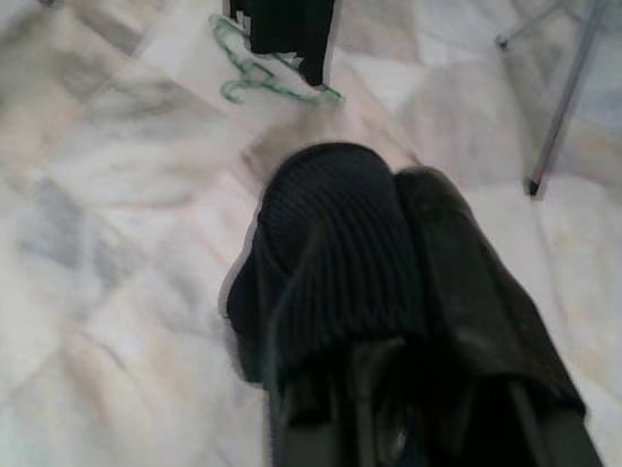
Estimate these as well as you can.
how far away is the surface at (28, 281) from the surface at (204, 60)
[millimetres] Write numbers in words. Five hundred fifty-two millimetres.
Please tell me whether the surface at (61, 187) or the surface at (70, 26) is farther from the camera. The surface at (70, 26).
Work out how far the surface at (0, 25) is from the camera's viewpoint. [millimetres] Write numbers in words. Nine hundred eighty-seven millimetres.
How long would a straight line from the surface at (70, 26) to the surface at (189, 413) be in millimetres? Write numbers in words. Eight hundred sixty-three millimetres.
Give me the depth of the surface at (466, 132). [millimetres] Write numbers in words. Nine hundred nineteen millimetres.
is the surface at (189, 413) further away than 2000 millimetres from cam No.
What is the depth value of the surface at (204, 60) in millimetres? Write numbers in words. Nine hundred seventy millimetres.
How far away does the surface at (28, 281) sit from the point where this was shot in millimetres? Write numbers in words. Seven hundred fifty-seven millimetres.
